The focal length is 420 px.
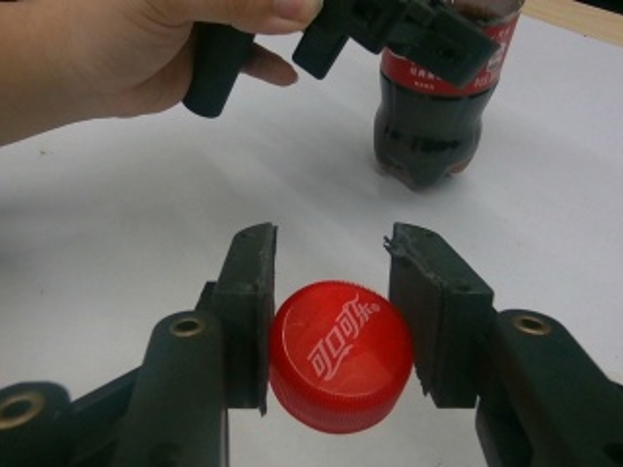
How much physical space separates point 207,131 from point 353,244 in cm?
15.6

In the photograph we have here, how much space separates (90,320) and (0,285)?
0.07 meters

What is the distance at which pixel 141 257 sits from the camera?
25.8 cm

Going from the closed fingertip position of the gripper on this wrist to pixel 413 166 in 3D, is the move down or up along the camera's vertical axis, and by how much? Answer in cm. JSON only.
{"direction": "up", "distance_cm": 4.6}

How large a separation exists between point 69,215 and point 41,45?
0.441 feet

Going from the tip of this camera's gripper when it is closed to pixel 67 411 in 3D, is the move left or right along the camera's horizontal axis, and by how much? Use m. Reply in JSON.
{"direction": "left", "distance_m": 0.038}

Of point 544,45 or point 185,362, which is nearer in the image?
point 185,362

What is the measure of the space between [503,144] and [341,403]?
0.886 feet

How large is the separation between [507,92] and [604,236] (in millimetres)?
141

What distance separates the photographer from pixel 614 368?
20.1 cm

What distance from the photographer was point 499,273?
0.23 meters

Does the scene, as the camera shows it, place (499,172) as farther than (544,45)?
No

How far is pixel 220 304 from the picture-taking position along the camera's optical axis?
0.07 metres

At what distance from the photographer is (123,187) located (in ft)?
0.97

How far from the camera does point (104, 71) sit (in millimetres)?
179

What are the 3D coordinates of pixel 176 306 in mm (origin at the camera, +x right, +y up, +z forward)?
(-77, -41, 236)

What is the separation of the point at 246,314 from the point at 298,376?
1.5 centimetres

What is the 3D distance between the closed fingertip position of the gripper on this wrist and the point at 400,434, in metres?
0.12

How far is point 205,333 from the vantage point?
0.219ft

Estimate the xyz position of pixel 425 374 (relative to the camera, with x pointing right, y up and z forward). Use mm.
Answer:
(22, -27, 83)

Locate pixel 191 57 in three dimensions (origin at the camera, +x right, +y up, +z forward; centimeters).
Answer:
(-5.8, 8.5, 20.2)

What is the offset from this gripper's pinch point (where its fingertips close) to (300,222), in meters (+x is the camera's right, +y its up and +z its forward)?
(-0.011, 0.013, 0.154)

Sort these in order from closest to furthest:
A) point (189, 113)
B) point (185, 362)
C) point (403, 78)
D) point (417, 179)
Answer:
point (185, 362) → point (403, 78) → point (417, 179) → point (189, 113)

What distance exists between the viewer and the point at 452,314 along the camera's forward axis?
7.5cm

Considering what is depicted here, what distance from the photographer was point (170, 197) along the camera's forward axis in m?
0.29

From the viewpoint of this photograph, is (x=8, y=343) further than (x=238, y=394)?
Yes

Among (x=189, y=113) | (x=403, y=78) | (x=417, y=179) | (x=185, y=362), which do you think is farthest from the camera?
(x=189, y=113)
